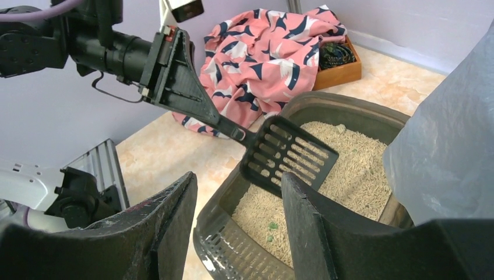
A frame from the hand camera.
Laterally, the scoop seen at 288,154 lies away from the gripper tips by 6.2 centimeters to the right.
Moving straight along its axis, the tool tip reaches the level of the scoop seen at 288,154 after 13.2 centimeters.
